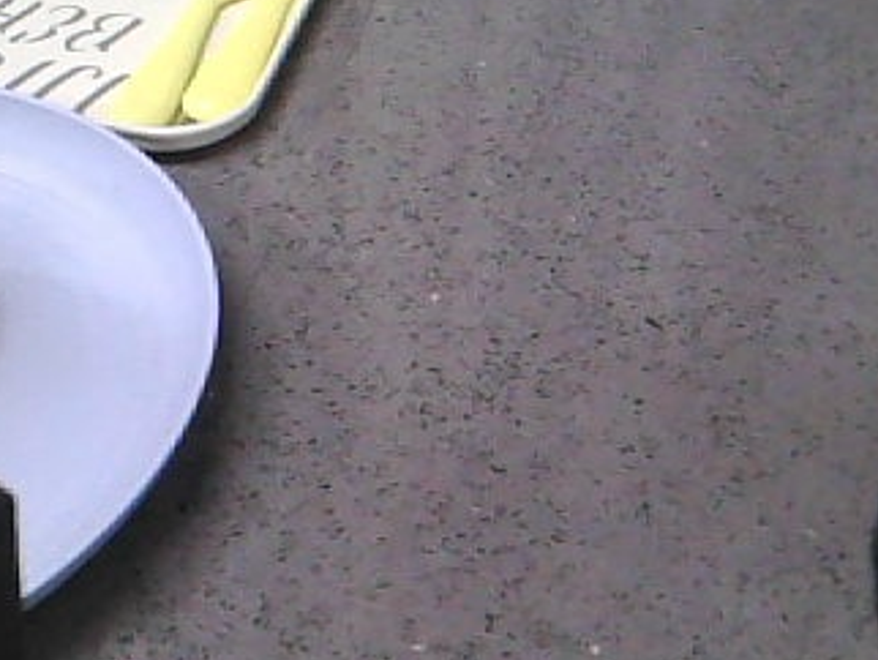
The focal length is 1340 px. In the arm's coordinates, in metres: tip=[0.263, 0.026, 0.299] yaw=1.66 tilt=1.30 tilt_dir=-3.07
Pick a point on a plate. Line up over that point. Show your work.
Plate: at (66, 375)
Spot straight below the gripper: below the image
Offset right in the image ≈ -0.093 m
Offset up in the image ≈ 0.192 m
Image right, in the arm's axes = (cos(yaw), sin(yaw)) = (cos(1.66), sin(1.66)) = (-0.089, 0.996)
Image up, in the arm's axes = (-sin(yaw), cos(yaw)) = (-0.996, -0.089)
Move = offset right × image right + offset up × image up = -0.093 × (-0.089, 0.996) + 0.192 × (-0.996, -0.089) = (-0.183, -0.110) m
Target = tip + move = (0.263, 0.026) + (-0.183, -0.110) = (0.080, -0.084) m
Distance to move = √((-0.183)² + (-0.110)²) = 0.214 m
Already lined up (within 0.02 m)? 0.214 ≥ 0.02, so no
